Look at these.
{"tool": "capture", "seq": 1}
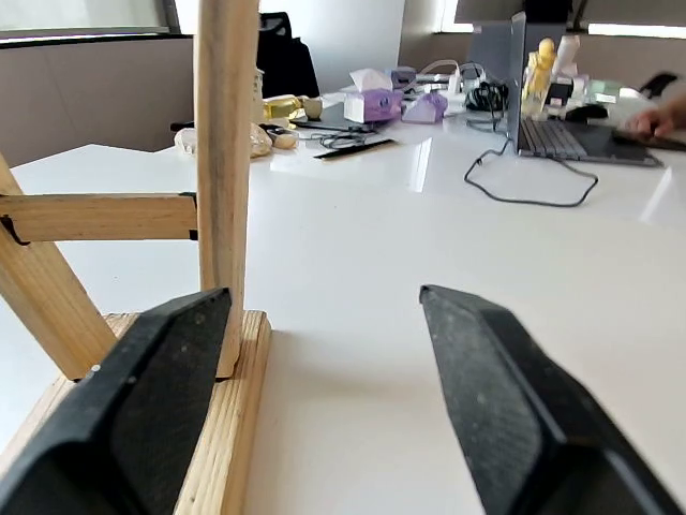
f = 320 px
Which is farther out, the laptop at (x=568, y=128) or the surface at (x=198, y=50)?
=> laptop at (x=568, y=128)
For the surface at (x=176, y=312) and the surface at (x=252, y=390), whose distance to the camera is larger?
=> surface at (x=252, y=390)
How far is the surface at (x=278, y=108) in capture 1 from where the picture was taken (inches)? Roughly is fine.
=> 30
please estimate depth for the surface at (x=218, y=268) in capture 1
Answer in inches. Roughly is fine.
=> 6
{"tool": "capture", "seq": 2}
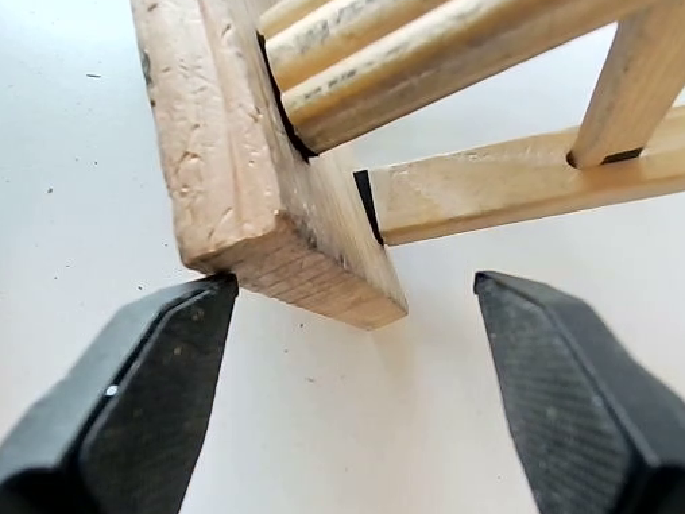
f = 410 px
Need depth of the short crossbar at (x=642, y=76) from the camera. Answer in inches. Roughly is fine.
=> 4
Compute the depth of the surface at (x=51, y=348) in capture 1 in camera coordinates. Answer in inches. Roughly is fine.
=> 7
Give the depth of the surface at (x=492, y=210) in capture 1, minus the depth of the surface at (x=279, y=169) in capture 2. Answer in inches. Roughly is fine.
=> 13
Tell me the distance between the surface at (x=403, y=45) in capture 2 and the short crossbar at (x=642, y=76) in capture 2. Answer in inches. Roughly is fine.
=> 2
